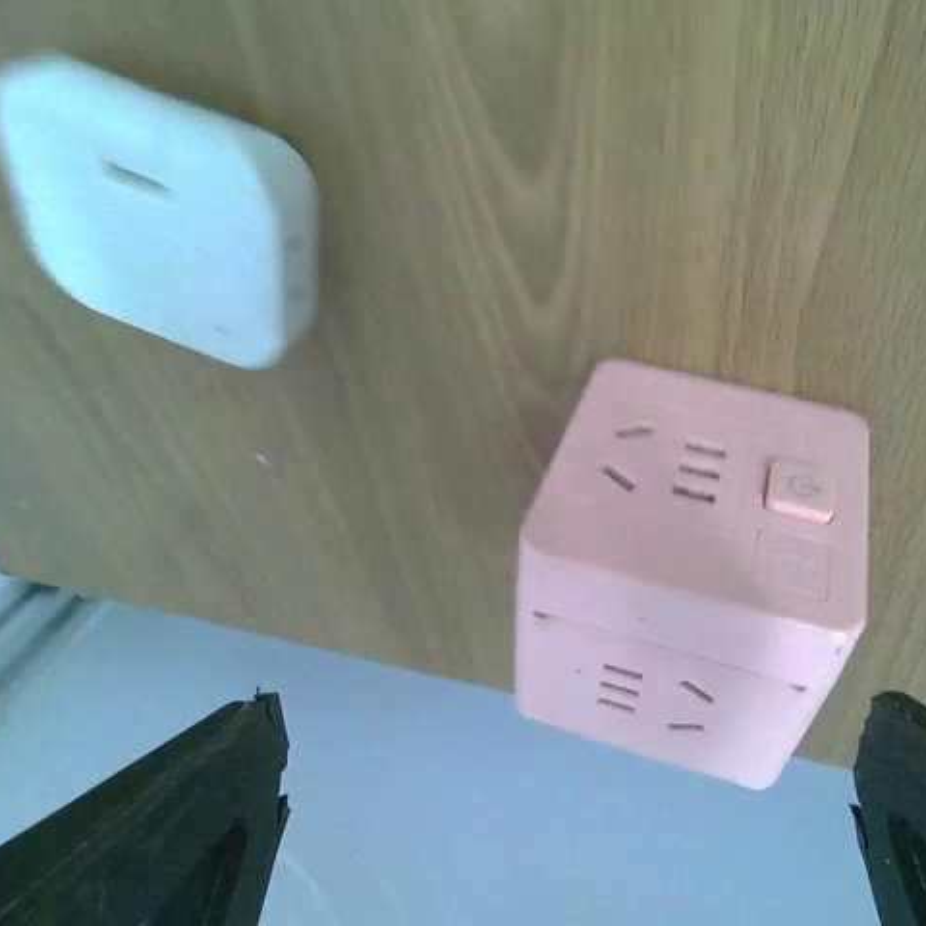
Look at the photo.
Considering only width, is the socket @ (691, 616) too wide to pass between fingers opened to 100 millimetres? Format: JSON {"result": false}
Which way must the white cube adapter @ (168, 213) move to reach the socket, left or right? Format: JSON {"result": "right"}
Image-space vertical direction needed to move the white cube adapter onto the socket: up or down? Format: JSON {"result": "down"}
